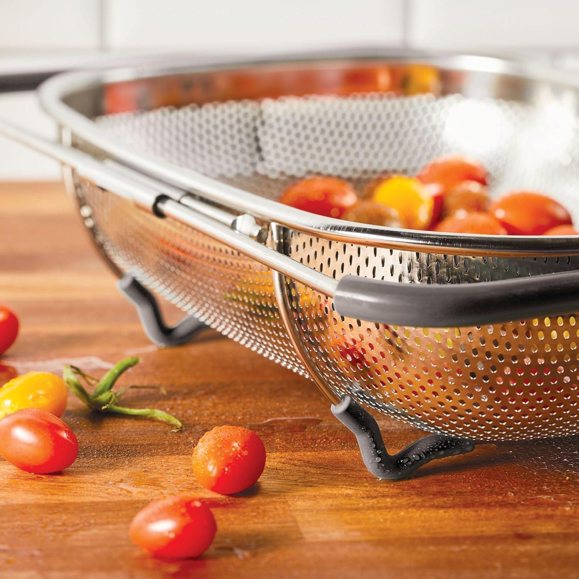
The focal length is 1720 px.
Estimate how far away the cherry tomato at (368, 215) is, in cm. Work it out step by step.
Edge pixels: (342, 215), (402, 225)
Real span ≈ 2.6 cm
Apparent span = √((402 − 342)² + (225 − 215)²) = 61 px
Depth = focal length × real span / apparent span = 1720 × 2.6 / 61 = 73.3 cm
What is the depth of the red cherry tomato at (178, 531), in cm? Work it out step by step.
Edge pixels: (129, 527), (216, 527)
Real span ≈ 3.0 cm
Apparent span = 216 − 129 = 87 px
Depth = focal length × real span / apparent span = 1720 × 3.0 / 87 = 59.3 cm
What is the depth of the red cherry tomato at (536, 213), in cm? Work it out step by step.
Edge pixels: (491, 212), (568, 212)
Real span ≈ 3.4 cm
Apparent span = 568 − 491 = 77 px
Depth = focal length × real span / apparent span = 1720 × 3.4 / 77 = 75.9 cm
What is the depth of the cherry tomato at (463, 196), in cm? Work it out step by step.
Edge pixels: (443, 200), (489, 200)
Real span ≈ 2.1 cm
Apparent span = 489 − 443 = 46 px
Depth = focal length × real span / apparent span = 1720 × 2.1 / 46 = 78.5 cm
